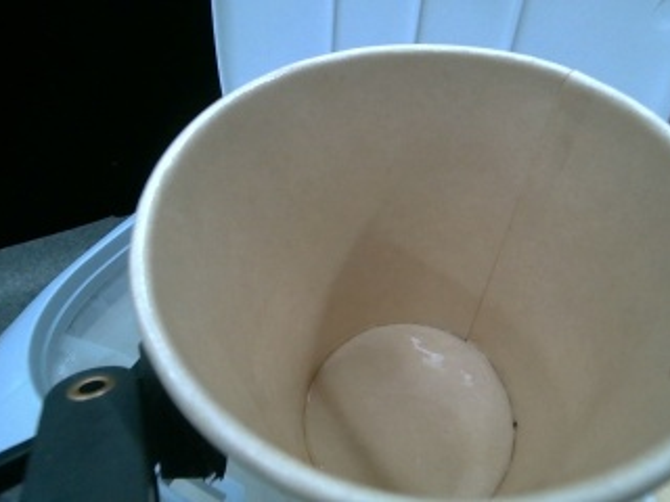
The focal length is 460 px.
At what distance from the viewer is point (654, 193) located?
0.08 meters

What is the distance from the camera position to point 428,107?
0.10 m

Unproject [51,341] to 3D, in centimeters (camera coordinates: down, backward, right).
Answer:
(3.0, -15.5, -9.2)

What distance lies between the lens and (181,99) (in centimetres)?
111.5

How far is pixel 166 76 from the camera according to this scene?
106.4cm

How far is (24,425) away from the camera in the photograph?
0.417 ft

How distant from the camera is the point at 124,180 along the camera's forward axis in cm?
117.6

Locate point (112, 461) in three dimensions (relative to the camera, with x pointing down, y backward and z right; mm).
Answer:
(25, -56, -27)

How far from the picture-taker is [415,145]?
11.2cm

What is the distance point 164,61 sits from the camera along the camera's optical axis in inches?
40.98

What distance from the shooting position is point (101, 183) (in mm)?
1151

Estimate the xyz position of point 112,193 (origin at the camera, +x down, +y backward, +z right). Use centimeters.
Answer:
(-14.4, -118.1, -55.7)
